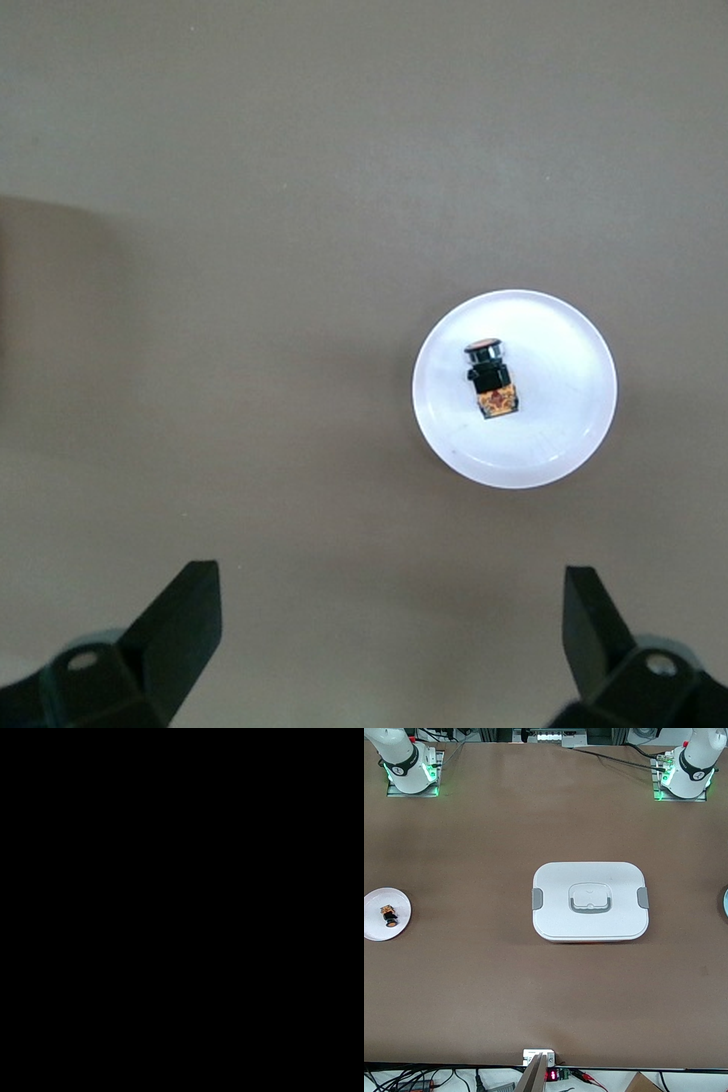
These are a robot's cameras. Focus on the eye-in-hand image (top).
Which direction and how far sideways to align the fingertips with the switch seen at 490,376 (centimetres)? 6.2 cm to the right or so.
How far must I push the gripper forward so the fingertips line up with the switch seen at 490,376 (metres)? About 0.360 m.
